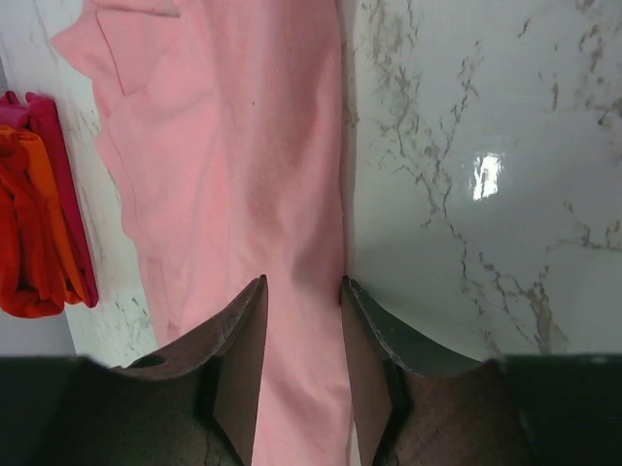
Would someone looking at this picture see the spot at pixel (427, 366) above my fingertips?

no

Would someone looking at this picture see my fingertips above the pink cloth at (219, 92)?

no

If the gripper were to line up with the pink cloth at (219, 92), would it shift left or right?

left

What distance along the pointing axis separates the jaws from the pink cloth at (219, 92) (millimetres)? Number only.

64

